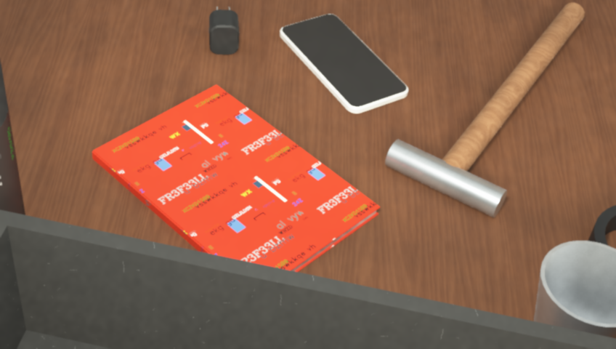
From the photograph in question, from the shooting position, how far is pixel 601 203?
91.4 cm

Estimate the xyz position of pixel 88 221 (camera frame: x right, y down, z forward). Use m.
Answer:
(-0.186, 0.040, 0.843)

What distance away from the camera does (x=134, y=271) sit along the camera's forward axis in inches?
26.78

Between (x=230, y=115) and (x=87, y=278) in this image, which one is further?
(x=230, y=115)

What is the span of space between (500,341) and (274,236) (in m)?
0.245

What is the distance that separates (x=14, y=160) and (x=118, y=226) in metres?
0.135

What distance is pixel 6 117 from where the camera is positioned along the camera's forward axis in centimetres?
69.8

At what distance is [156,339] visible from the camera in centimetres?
72.9

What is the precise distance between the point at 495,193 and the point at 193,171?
26.8 cm

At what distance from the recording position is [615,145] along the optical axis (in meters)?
0.975

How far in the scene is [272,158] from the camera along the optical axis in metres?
0.903

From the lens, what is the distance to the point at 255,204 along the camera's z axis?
860 millimetres

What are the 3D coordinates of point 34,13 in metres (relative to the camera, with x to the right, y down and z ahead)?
(-0.287, -0.169, 1.044)

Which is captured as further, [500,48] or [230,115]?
[500,48]

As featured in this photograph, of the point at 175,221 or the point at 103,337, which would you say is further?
the point at 175,221

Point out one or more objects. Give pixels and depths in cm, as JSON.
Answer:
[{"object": "book", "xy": [235, 184], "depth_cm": 87.6}, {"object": "phone", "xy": [343, 63], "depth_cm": 101.6}]

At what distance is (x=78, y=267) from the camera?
68.9cm

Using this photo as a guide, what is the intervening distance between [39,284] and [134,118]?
0.266 meters
